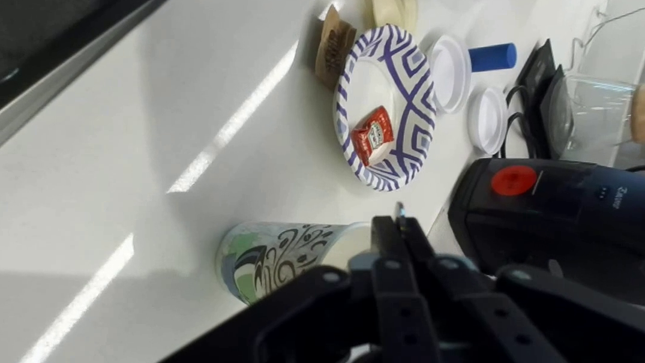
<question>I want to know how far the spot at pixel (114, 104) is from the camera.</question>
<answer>~26.6 centimeters</answer>
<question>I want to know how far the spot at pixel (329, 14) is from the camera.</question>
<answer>~37.1 centimeters</answer>
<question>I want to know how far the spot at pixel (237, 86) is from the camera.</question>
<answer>~32.7 centimeters</answer>
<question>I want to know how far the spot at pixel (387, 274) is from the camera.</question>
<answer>~12.2 centimeters</answer>
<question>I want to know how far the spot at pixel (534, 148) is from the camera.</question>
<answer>~72.3 centimeters</answer>
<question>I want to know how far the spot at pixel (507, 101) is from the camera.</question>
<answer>~63.6 centimeters</answer>
